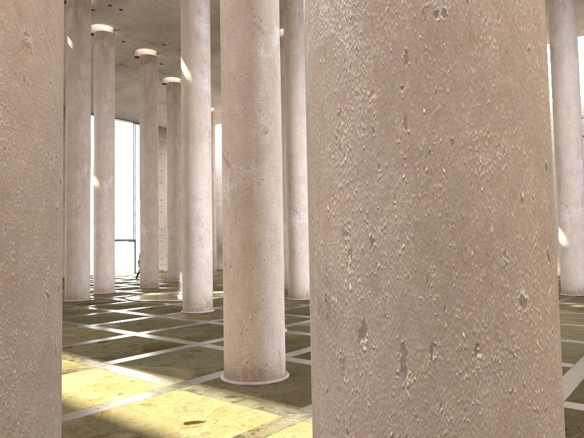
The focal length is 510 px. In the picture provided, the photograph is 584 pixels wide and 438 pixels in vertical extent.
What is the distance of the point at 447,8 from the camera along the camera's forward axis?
137cm

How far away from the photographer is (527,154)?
1.41 metres

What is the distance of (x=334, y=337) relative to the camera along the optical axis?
1506 millimetres

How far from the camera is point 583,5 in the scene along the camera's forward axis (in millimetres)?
18986

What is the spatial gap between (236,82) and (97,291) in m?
15.3

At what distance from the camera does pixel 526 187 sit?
4.58 feet

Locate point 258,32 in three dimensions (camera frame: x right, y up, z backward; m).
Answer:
(-0.43, 2.37, -6.45)

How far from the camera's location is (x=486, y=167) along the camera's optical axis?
1.36 m

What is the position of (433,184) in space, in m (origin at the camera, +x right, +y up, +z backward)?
(0.38, 0.09, -1.35)

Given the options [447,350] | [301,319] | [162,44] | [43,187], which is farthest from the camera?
[162,44]

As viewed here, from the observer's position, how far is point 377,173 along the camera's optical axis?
1412 mm

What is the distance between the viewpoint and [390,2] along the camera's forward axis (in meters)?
1.41

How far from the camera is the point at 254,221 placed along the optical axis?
629cm

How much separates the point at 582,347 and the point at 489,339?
7941 millimetres

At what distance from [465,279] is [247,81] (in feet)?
18.0

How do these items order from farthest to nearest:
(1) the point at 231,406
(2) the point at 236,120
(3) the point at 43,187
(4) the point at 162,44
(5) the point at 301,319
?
(4) the point at 162,44
(5) the point at 301,319
(2) the point at 236,120
(1) the point at 231,406
(3) the point at 43,187

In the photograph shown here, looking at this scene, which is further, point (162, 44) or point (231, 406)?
point (162, 44)

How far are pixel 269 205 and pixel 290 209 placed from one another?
9.71m

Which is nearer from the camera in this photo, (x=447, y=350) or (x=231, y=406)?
(x=447, y=350)

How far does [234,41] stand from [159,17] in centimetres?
1462

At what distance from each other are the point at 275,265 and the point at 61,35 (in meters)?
4.36

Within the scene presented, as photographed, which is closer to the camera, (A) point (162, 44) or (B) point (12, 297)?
(B) point (12, 297)

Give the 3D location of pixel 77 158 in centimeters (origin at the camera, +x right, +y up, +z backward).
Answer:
(-720, 202, -1696)
